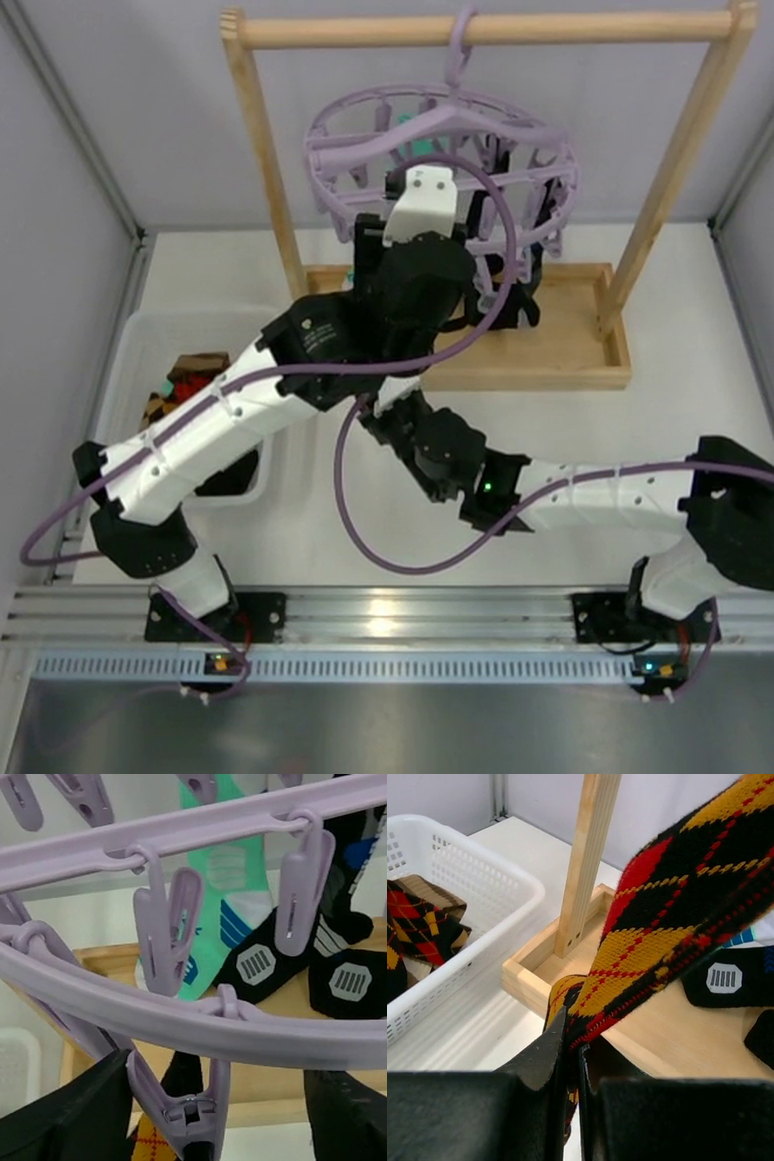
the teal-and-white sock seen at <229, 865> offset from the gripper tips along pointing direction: 0.319 m
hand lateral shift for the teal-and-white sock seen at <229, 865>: 0.014 m to the right
